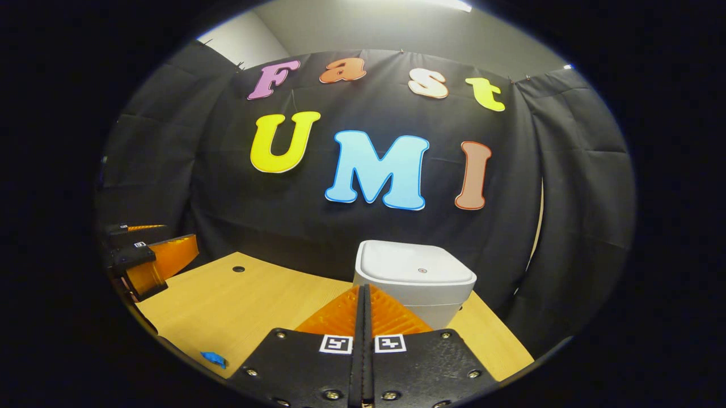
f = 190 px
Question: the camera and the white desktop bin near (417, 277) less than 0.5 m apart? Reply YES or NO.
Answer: YES

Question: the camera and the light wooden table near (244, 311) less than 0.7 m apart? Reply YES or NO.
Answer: YES

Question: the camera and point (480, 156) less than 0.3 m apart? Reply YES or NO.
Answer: NO

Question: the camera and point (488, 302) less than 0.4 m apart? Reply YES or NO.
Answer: NO

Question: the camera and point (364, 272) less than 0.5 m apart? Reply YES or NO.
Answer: YES

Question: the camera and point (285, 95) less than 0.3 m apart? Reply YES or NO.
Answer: NO

